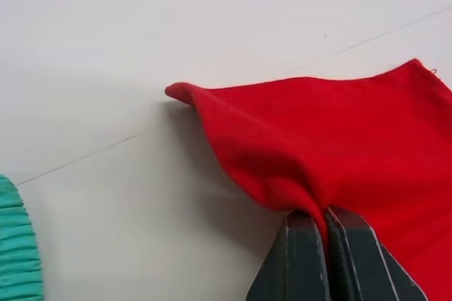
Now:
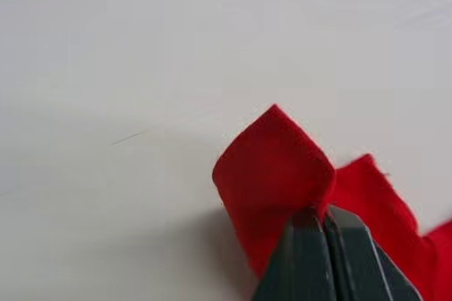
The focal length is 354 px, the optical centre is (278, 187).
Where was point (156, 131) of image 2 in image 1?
hidden
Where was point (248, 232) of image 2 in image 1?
moved
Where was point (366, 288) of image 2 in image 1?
on the gripper
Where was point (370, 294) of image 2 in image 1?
on the gripper
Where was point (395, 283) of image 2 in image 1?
on the gripper
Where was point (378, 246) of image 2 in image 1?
on the gripper
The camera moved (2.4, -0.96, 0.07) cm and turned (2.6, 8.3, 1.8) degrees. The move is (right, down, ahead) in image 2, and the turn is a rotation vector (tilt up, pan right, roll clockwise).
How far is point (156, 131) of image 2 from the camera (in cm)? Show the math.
Same point in image 1: hidden, so can't triangulate
Depth by eye ≈ 15.5 cm
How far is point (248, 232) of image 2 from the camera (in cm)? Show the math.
Same point in image 1: it moved, so can't triangulate
Depth by eye ≈ 11.2 cm
